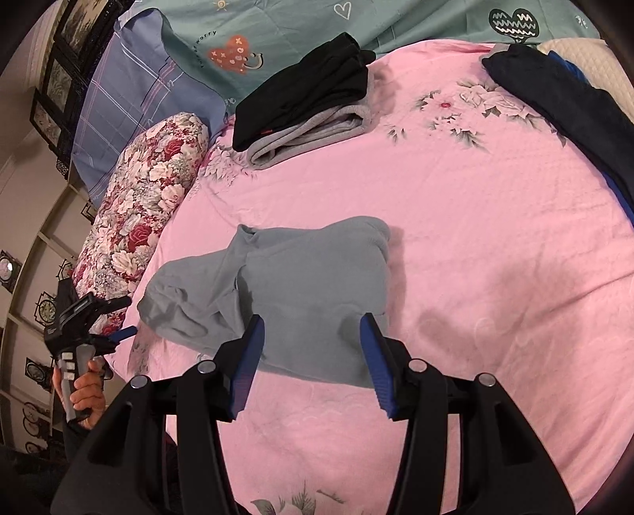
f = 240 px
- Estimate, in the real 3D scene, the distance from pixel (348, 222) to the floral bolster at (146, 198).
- Approx. 59.4 centimeters.
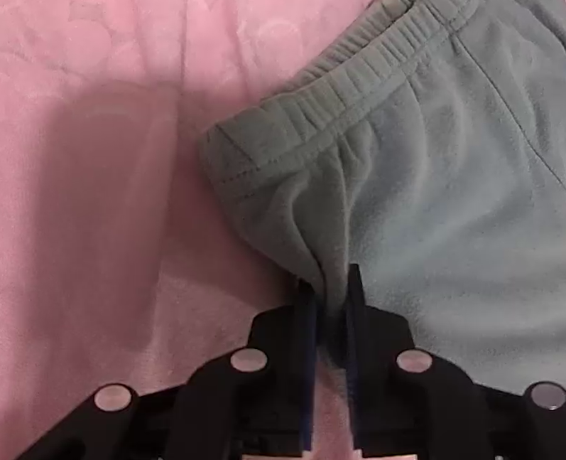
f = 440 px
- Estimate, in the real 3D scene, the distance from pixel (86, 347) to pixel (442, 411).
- Approx. 8.4 centimeters.
